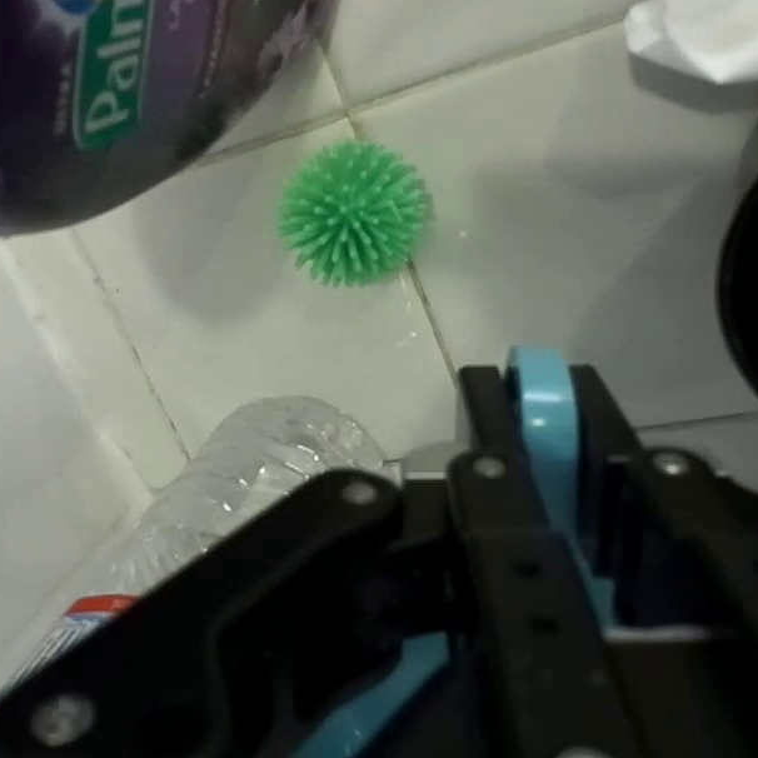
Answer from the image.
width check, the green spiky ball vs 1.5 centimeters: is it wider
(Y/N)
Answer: Y
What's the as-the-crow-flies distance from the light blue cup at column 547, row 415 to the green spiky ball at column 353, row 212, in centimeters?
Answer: 10.0 centimeters
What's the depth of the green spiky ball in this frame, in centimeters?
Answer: 23.4 centimeters
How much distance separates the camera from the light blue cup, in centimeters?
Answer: 15.0 centimeters
